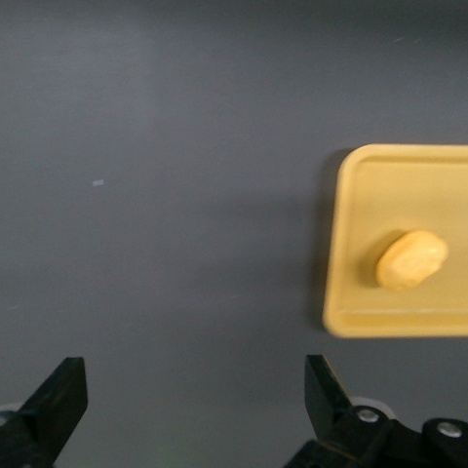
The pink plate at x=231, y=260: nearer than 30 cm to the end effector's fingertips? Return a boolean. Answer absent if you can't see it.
absent
